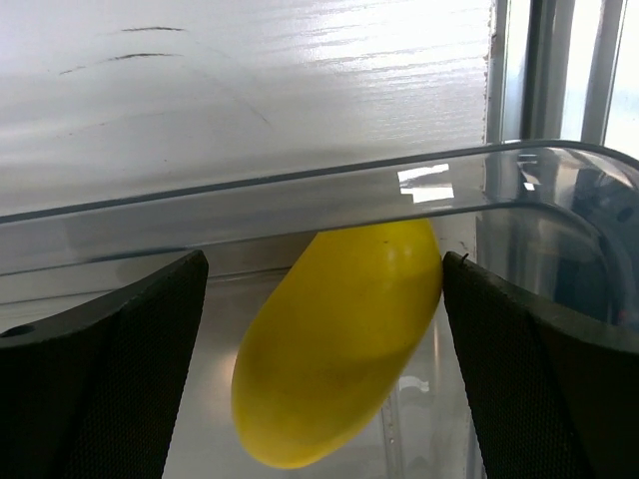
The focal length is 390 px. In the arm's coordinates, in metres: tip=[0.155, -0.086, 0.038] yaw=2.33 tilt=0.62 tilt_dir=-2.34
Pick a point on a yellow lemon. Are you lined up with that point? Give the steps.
Yellow lemon: pixel (339, 340)
Going straight down, the gripper lands at: (320, 285)
Error right in the picture ≈ 0.007 m
Error up in the picture ≈ -0.010 m
Picture right, in the arm's axes = (cos(yaw), sin(yaw)) = (cos(2.33), sin(2.33)) = (-0.688, 0.725)
Picture up, in the arm's axes = (-sin(yaw), cos(yaw)) = (-0.725, -0.688)
Move = error right * picture right + error up * picture up = 0.007 * (-0.688, 0.725) + (-0.010) * (-0.725, -0.688) = (0.002, 0.012) m
New position = tip + move = (0.155, -0.086) + (0.002, 0.012) = (0.157, -0.074) m
Length of the move = sqrt(0.002^2 + 0.012^2) = 0.012 m
Lined up (within 0.02 m)? 0.012 < 0.02, so yes
